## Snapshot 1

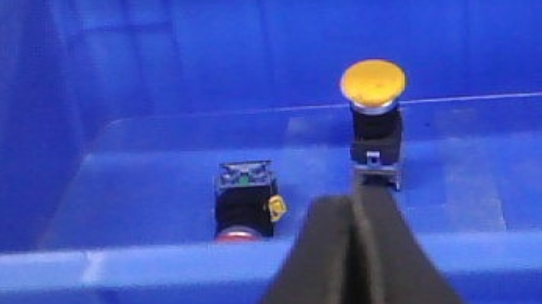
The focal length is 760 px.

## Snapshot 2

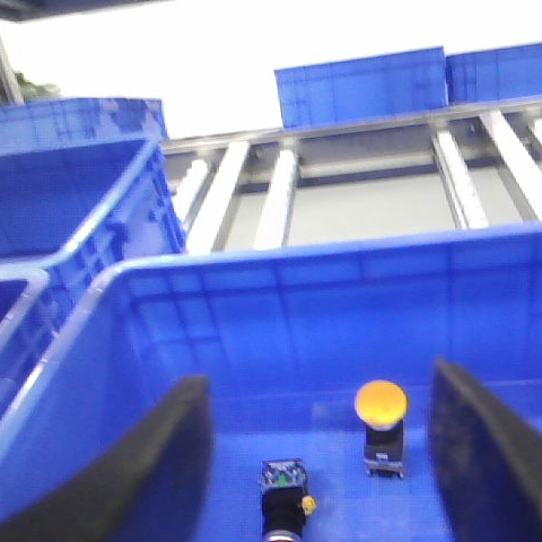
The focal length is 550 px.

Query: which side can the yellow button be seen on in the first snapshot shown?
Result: Right.
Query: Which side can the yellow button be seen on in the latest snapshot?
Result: Right.
